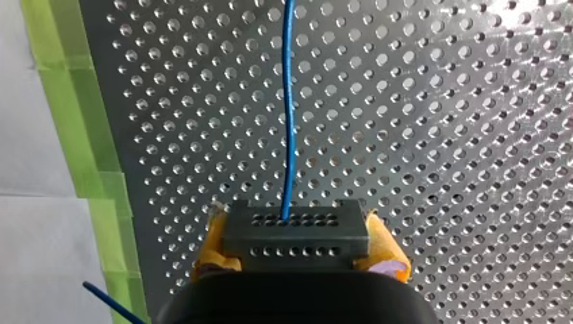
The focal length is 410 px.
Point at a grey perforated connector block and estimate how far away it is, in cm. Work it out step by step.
Position in the image: (315, 242)
Endpoints: (223, 235), (368, 235)
Apparent span = 368 - 223 = 145 px
Real span ≈ 4.1 cm
Depth = focal length · real span / apparent span = 410 · 4.1 / 145 = 11.6 cm
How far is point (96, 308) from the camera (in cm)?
43.5
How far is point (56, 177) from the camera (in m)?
0.381
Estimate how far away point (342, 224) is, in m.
0.118
